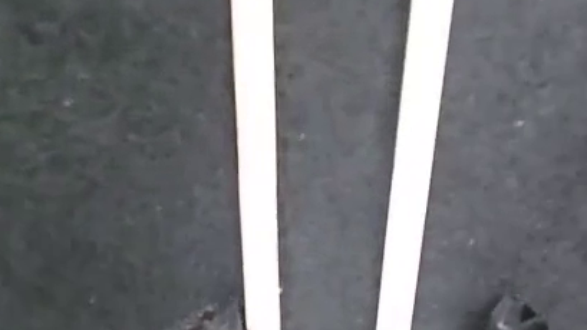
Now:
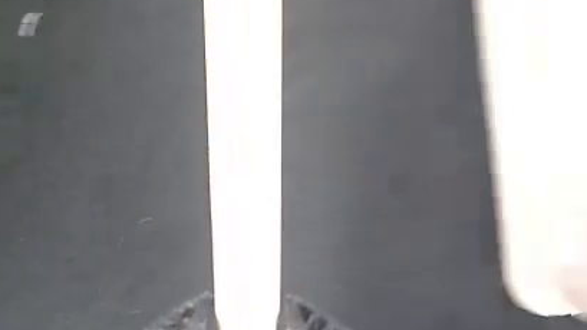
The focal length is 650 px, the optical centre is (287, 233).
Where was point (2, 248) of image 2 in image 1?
[78, 293]
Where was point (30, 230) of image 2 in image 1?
[123, 272]
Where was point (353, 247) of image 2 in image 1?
out of view
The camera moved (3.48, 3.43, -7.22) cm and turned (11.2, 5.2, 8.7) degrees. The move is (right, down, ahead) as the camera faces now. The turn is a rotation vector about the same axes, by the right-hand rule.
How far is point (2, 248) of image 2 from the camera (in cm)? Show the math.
In image 1: (78, 293)
Lens distortion: small
Without the rotation = (78, 293) rotated by (-11.2, -5.2, -8.7) degrees = (23, 468)
Shift in y = 468 − 248 = 220 px
Pixels from centre = 468 − 233 = 235 px
Depth = (focal length × move down − pixels from centre × move ahead) ÷ shift = (650 × 3.43 − 235 × (-7.22)) ÷ 220 = (2229.5 − (-1696.7)) ÷ 220 = 3926.2 ÷ 220 = 17.8 cm
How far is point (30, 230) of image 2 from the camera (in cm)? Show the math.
In image 1: (123, 272)
Lens distortion: small
Without the rotation = (123, 272) rotated by (-11.2, -5.2, -8.7) degrees = (70, 436)
Shift in y = 436 − 230 = 206 px
Pixels from centre = 436 − 233 = 203 px
Depth = (focal length × move down − pixels from centre × move ahead) ÷ shift = (650 × 3.43 − 203 × (-7.22)) ÷ 206 = (2229.5 − (-1465.66)) ÷ 206 = 3695.16 ÷ 206 = 17.9 cm
